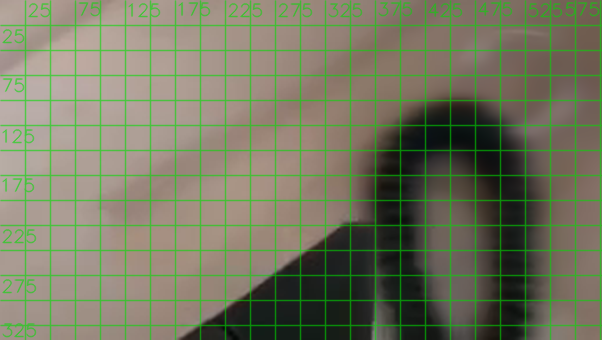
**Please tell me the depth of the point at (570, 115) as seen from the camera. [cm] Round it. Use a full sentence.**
Along the camera's viewing axis, the point at (570, 115) is 16 centimeters out.

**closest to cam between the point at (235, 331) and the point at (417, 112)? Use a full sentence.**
Of the two, the point at (235, 331) and the point at (417, 112), the one nearest the camera is the point at (235, 331).

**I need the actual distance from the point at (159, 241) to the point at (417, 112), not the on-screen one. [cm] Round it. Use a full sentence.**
distance from the point at (159, 241) to the point at (417, 112) is roughly 6 centimeters

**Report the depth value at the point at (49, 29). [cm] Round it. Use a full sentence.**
The photo places the point at (49, 29) at a depth of 15 centimeters.

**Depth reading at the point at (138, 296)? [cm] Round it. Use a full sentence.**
The camera is separated from the point at (138, 296) by 14 centimeters.

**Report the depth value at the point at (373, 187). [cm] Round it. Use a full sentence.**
From the look of it, the point at (373, 187) is 15 centimeters from the camera.

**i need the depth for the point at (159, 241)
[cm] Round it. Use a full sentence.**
Along the camera's viewing axis, the point at (159, 241) is 14 centimeters out.

